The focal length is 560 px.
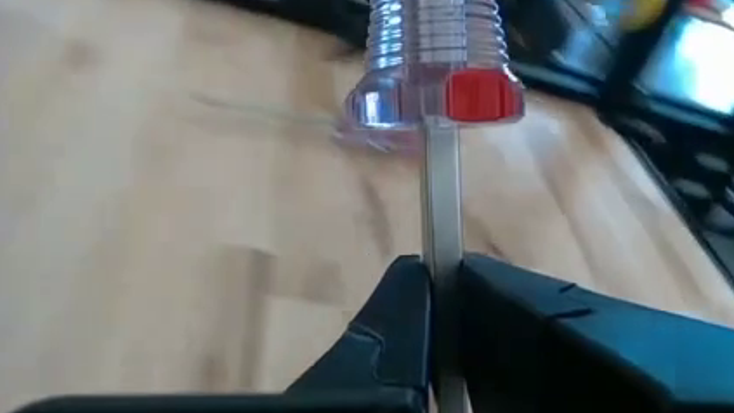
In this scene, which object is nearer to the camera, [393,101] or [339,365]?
[339,365]

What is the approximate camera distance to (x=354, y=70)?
524 mm

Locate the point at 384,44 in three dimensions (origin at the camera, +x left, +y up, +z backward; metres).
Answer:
(-0.003, 0.028, -0.096)

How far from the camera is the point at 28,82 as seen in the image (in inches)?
14.38

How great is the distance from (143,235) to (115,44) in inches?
8.11

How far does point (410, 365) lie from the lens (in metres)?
0.07

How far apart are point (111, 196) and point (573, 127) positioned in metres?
0.45

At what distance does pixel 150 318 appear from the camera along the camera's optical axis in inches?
10.32

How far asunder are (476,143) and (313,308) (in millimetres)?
251

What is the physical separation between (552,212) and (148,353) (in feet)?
1.01

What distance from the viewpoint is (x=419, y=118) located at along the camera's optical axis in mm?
92

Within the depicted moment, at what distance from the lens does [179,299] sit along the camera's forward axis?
27.4 centimetres

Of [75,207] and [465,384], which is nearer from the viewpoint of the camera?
[465,384]

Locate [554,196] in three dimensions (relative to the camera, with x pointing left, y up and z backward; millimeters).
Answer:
(-154, 8, -454)

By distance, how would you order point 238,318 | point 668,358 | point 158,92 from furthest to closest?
point 158,92, point 238,318, point 668,358

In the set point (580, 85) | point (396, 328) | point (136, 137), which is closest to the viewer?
point (396, 328)

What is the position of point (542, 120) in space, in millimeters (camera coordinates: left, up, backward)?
(-180, 88, -564)

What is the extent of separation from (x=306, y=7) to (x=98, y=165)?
302 mm

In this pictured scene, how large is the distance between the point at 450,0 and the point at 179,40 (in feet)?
1.38

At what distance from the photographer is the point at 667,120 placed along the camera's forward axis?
644mm

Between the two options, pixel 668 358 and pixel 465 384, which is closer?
pixel 668 358

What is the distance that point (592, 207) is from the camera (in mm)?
460

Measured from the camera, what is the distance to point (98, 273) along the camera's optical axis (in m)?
0.27
